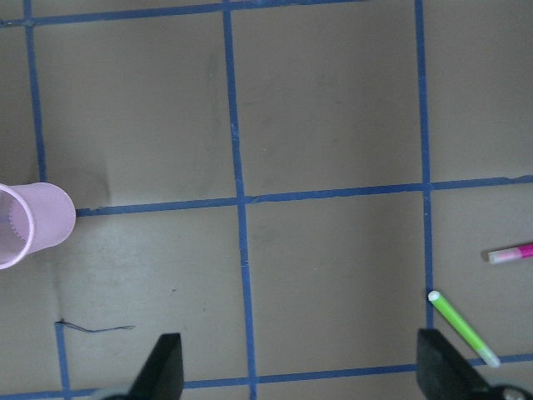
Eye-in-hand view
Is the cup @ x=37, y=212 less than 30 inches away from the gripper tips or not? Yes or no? Yes.
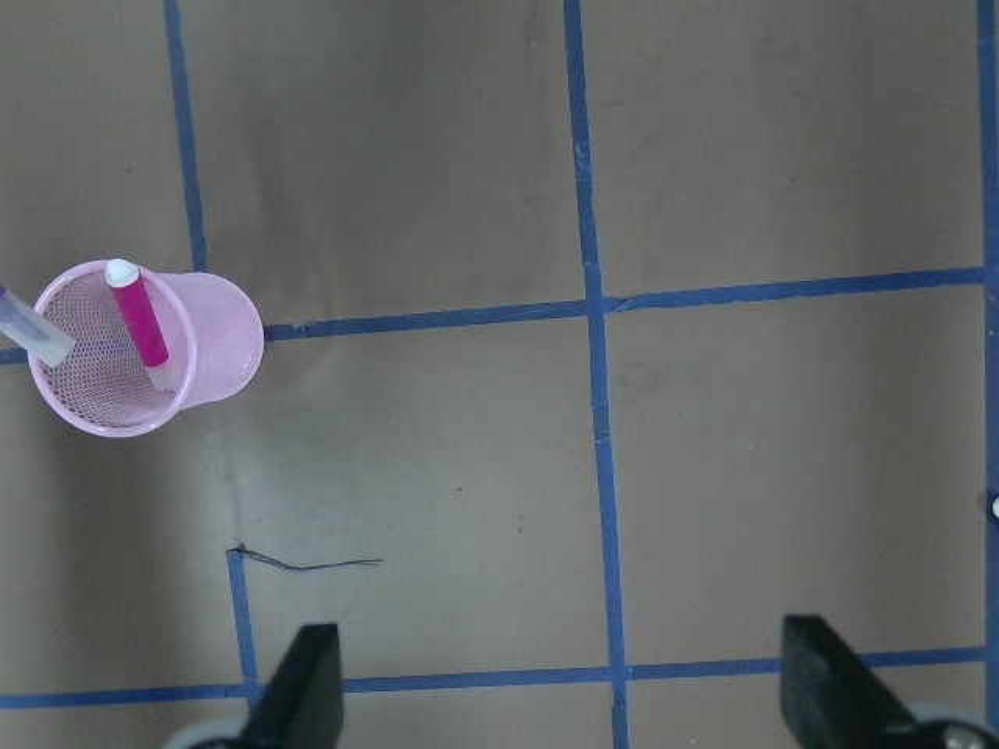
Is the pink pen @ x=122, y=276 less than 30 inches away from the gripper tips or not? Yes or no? Yes.
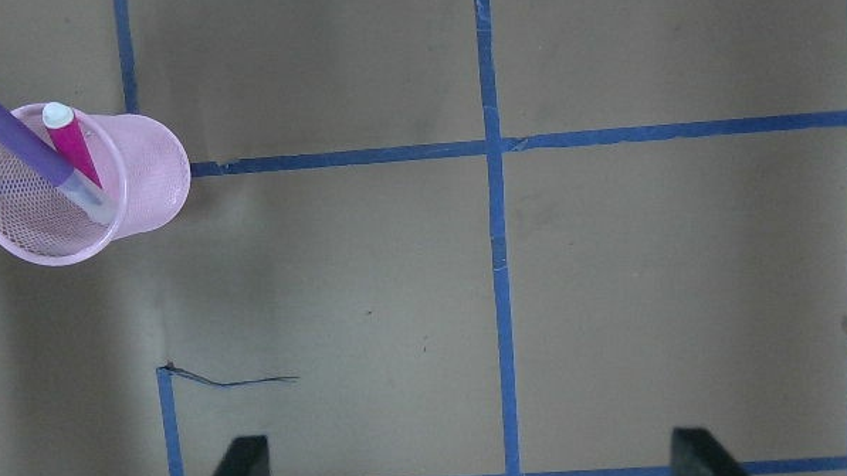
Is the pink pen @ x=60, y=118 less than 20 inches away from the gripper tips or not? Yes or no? Yes.
